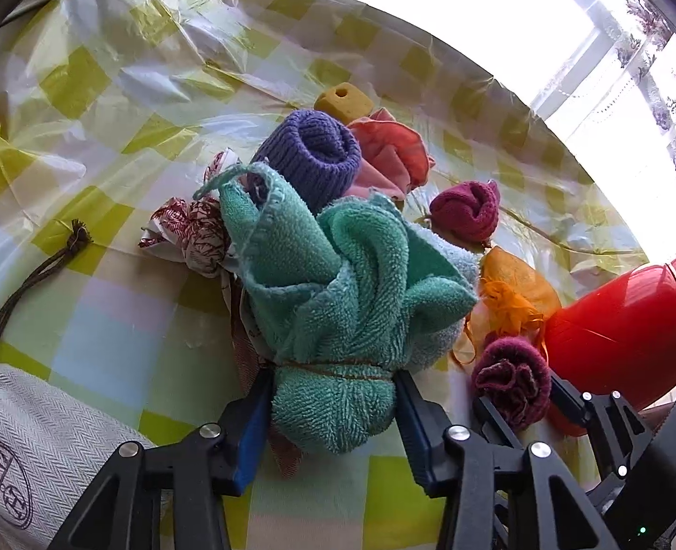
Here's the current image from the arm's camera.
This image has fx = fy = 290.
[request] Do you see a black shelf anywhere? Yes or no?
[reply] No
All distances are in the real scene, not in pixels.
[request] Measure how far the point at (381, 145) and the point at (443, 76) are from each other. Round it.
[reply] About 30 centimeters
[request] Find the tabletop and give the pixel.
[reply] (117, 306)
